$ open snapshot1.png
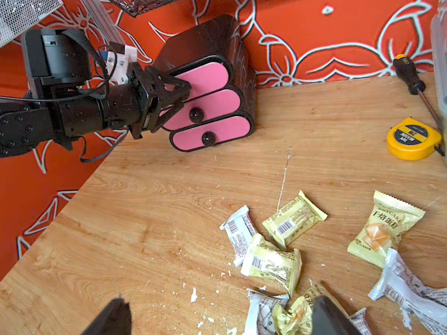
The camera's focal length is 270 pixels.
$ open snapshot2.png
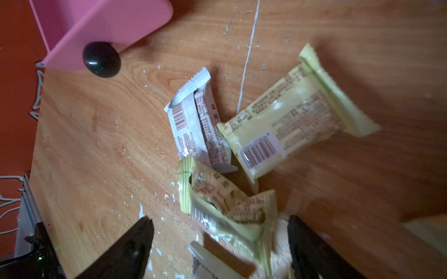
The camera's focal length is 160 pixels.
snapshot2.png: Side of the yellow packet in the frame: right.
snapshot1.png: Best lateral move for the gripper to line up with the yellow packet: right.
